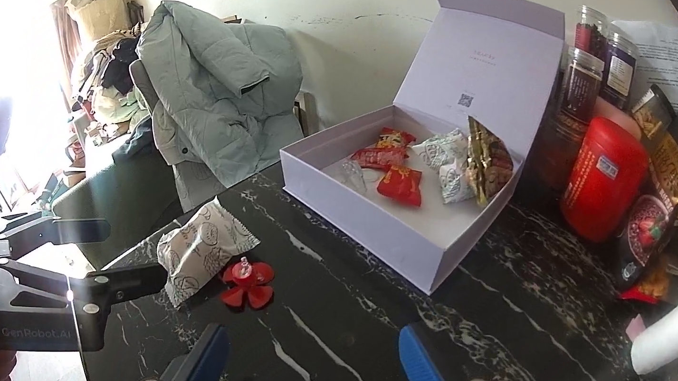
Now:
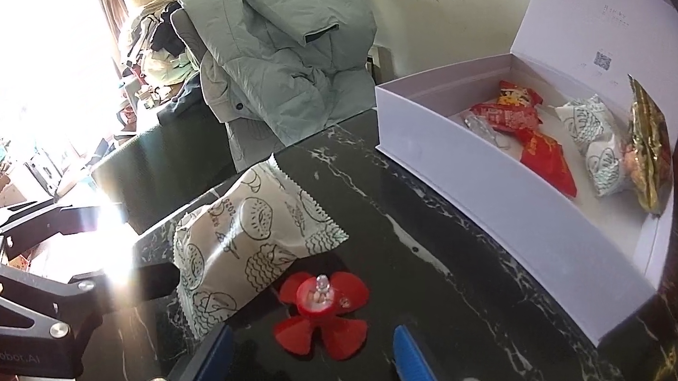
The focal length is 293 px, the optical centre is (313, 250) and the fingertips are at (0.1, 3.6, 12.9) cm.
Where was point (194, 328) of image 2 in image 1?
[173, 300]
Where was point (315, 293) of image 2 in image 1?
[242, 270]
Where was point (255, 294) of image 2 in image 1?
[209, 278]
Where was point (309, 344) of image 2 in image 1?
[241, 301]
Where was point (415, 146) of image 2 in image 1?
[305, 186]
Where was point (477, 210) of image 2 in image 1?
[343, 223]
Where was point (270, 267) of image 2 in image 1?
[217, 261]
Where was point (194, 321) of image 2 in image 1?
[174, 296]
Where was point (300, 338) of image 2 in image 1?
[236, 297]
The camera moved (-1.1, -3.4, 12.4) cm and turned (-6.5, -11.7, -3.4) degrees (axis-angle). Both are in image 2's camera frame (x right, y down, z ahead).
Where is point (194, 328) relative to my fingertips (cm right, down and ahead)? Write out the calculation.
Same point in image 1: (173, 300)
Lens distortion: large, but it mostly cancels out here
Without the rotation = (173, 300) rotated by (6.5, 11.7, 3.4) degrees = (240, 258)
Shift in y = 258 - 328 = -70 px
Pixels from centre = 258 - 250 = 8 px
Depth = (focal length * move down - pixels from centre * move ahead) / shift = (293 * (-3.4) - 8 * 12.4) / (-70) = (-996.2 - 99.2) / (-70) = -1095.4 / (-70) = 15.6 cm
Right of the camera ~ -7.0 cm
Down from the camera ~ 4.6 cm
Offset = (right, down, depth) - fingertips = (-7.0, 4.6, 15.6) - (0.1, 3.6, 12.9) = (-7.1, 1.0, 2.7) cm
Would the fingertips close on that exact spot? no
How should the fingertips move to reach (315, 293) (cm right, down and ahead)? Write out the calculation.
Same point in image 1: (242, 270)
Lens distortion: small
Without the rotation = (242, 270) rotated by (6.5, 11.7, 3.4) degrees = (303, 234)
Shift in y = 234 - 293 = -59 px
Pixels from centre = 234 - 250 = -16 px
Depth = (focal length * move down - pixels from centre * move ahead) / shift = (293 * (-3.4) - (-16) * 12.4) / (-59) = (-996.2 - (-198.4)) / (-59) = -797.8 / (-59) = 13.5 cm
Right of the camera = (x - centre x) * depth / focal length = (315 - 313) * 13.5 / 293 = 0.1 cm
Down from the camera = (y - centre y) * depth / focal length = (293 - 250) * 13.5 / 293 = 2.0 cm
Offset = (right, down, depth) - fingertips = (0.1, 2.0, 13.5) - (0.1, 3.6, 12.9) = (0.0, -1.6, 0.6) cm
Would the fingertips close on that exact spot? maybe
